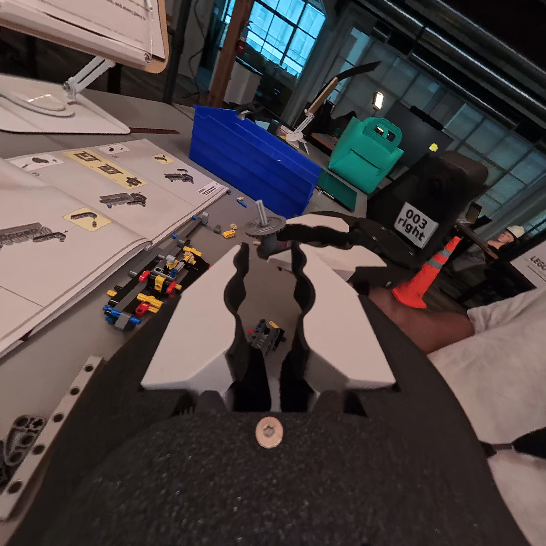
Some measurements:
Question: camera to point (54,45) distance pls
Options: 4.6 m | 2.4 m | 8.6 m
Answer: 2.4 m

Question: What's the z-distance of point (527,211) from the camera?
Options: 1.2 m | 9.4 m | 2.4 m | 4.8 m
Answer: 4.8 m

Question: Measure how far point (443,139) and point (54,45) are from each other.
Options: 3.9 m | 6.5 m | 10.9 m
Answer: 6.5 m

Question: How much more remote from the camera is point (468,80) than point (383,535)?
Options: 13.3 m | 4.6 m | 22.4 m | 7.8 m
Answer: 4.6 m

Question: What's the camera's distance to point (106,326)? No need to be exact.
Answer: 0.2 m.

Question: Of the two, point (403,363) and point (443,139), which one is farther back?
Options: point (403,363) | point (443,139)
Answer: point (443,139)

